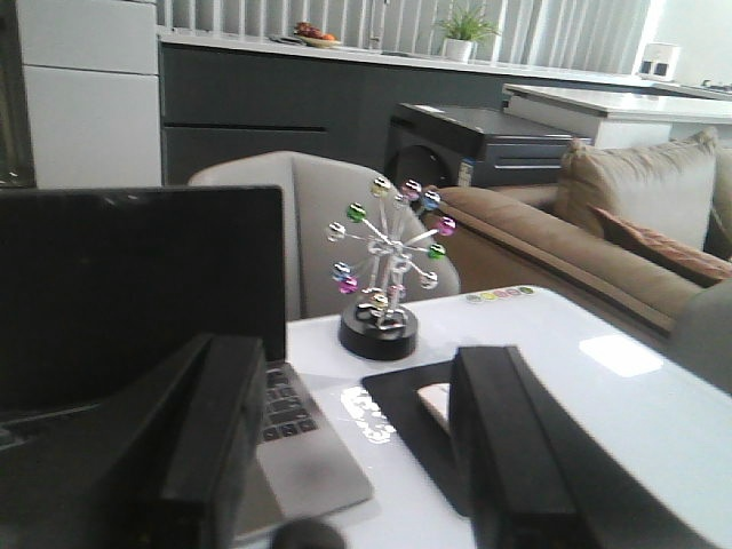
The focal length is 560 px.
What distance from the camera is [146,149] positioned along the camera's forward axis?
2.922 metres

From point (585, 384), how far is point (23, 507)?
28.49 inches

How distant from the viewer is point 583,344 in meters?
0.792

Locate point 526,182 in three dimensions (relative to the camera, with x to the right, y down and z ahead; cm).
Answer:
(57.0, -23.8, 200.4)

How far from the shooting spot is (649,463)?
58.0cm

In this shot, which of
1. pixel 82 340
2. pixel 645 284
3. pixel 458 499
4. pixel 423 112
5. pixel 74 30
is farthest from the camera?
pixel 74 30

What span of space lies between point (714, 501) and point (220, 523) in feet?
2.016

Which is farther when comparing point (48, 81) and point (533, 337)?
point (48, 81)

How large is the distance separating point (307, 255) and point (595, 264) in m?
0.741

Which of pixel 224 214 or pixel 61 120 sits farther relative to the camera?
pixel 61 120

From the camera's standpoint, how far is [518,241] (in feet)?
4.884

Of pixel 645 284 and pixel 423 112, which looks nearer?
pixel 645 284

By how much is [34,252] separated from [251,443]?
1.597 ft

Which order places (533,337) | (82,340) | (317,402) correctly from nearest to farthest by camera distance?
(82,340), (317,402), (533,337)

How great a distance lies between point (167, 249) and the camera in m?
0.556

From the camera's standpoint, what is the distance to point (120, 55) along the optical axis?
106.14 inches

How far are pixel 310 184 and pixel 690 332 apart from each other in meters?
0.666

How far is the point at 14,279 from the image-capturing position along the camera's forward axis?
0.498m

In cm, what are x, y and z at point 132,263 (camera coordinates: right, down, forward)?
(-22.6, 1.4, 54.3)

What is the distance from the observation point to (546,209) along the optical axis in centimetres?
185.8

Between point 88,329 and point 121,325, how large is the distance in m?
0.029

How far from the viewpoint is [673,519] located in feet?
0.223

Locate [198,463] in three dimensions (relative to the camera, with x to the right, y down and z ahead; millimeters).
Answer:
(-24, 30, 80)
